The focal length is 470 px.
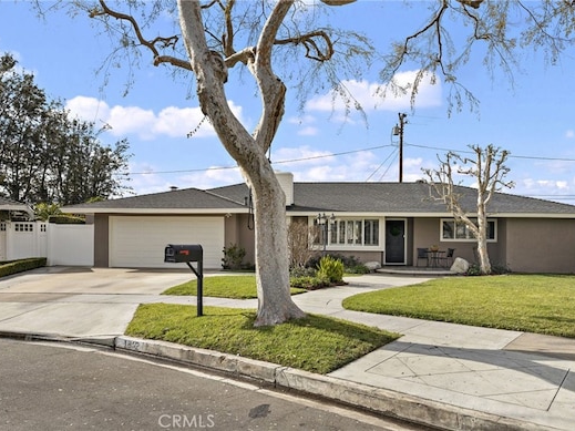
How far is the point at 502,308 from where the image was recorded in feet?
28.9

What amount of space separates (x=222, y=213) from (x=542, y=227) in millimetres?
12405

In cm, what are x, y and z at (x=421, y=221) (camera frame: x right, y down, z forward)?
(545, 23, 1900)

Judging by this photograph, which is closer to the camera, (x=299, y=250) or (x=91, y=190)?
(x=299, y=250)

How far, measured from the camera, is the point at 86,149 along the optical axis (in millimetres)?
39403

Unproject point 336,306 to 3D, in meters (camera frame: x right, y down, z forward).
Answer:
(0.98, 1.81, 9.39)

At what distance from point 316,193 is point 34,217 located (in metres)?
12.3

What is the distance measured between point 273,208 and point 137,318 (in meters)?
3.32

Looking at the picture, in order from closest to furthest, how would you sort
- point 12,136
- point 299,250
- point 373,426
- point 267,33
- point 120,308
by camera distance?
point 373,426
point 267,33
point 120,308
point 299,250
point 12,136

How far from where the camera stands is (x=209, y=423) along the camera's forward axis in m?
4.19

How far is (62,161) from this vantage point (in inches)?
1488

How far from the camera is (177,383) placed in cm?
535

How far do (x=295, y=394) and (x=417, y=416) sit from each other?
52.8 inches

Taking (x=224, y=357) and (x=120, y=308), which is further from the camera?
(x=120, y=308)

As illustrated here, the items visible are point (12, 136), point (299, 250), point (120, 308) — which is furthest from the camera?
point (12, 136)

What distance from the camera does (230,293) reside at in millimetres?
10934

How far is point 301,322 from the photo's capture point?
6.85m

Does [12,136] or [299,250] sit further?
[12,136]

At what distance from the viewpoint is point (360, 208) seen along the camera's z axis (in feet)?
61.3

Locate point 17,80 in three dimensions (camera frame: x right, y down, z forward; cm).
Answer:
(-1907, -955, 3402)

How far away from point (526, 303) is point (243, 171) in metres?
6.50

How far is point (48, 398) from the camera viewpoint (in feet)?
15.9

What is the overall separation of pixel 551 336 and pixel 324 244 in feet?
37.9
